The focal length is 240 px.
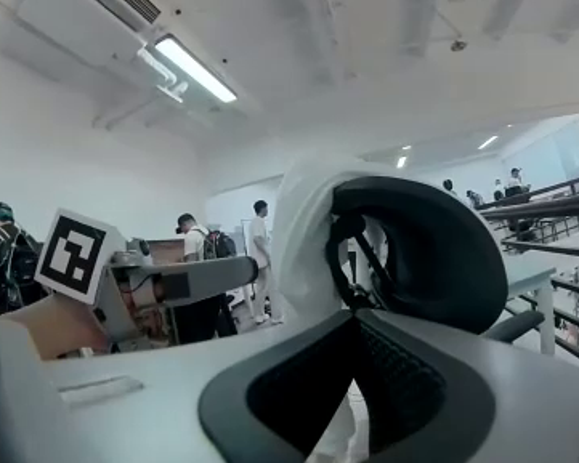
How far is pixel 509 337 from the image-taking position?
0.476 meters

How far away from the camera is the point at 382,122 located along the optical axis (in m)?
3.133

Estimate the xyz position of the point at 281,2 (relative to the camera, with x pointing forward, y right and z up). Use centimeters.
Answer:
(186.3, -23.5, 226.5)

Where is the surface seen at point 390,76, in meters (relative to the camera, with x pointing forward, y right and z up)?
(2.979, 1.430, 2.364)

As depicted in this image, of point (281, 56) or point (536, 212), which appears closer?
point (536, 212)

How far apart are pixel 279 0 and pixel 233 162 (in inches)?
100.80

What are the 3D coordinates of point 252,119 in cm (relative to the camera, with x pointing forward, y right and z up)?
(381.8, -67.0, 180.9)

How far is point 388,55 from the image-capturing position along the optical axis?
9.096ft

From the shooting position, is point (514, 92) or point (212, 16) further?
point (514, 92)

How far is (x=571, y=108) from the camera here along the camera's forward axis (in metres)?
1.912

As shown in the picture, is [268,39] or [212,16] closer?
[212,16]

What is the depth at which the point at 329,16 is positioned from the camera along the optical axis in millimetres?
1928

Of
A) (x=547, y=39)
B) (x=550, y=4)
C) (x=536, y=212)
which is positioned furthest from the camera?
(x=547, y=39)

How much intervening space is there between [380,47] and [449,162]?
3.297 m

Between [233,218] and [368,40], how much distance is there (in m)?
3.800

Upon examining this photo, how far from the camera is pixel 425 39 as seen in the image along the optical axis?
2.286 m

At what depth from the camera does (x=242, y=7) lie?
1.882 m

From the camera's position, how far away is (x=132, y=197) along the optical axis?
3.019 m

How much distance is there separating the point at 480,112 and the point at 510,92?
0.720 metres

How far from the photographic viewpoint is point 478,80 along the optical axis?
2506 mm

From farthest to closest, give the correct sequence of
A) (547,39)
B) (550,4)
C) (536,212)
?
1. (547,39)
2. (550,4)
3. (536,212)

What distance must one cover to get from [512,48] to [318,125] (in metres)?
3.604

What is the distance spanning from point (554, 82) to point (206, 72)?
517.1 cm
